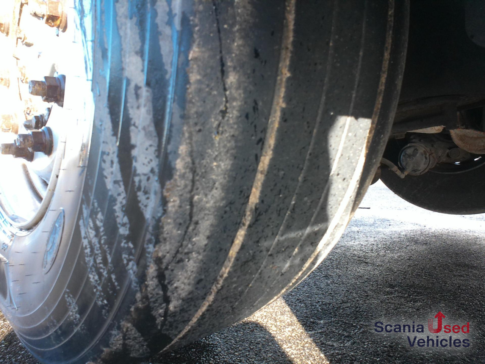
What gripper opening do I need for the rusty lug nut at (36, 140)? A rough figure will do. Don't use digits. Thirty-four millimetres.
is the wheel stud at (49, 89) over 60 millimetres wide No.
